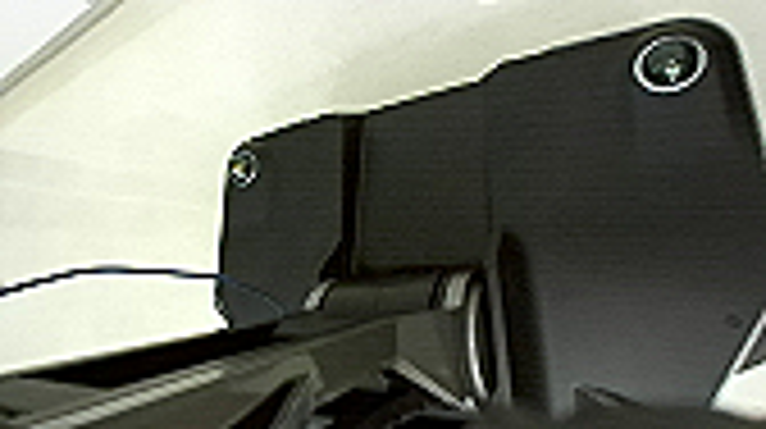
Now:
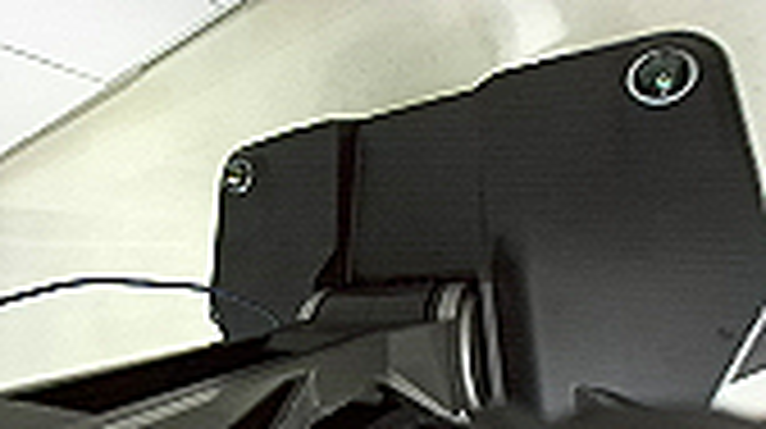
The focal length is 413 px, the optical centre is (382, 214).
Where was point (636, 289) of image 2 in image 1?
[643, 281]
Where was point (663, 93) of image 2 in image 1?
[672, 80]
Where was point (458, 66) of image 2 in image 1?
[464, 56]
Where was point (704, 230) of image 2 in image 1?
[713, 221]
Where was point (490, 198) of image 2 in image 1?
[495, 189]
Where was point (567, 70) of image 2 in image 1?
[574, 60]
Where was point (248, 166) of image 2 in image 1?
[252, 157]
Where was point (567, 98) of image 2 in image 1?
[574, 87]
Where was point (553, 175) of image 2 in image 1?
[560, 166]
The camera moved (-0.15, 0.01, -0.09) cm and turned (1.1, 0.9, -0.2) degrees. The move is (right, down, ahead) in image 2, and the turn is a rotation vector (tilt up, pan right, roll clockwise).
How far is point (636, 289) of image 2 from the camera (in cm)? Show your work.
Match in image 1: (643, 281)
Lens distortion: small
Without the rotation = (643, 281) rotated by (-1.1, -0.9, 0.2) degrees = (635, 289)
Parallax in x = 635 - 636 = -1 px, too small to triangulate
Depth: about 36.9 cm
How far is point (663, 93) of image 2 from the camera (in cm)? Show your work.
Match in image 1: (672, 80)
Lens distortion: small
Without the rotation = (672, 80) rotated by (-1.1, -0.9, 0.2) degrees = (661, 91)
Parallax in x = 661 - 663 = -2 px, too small to triangulate
Depth: about 38.0 cm
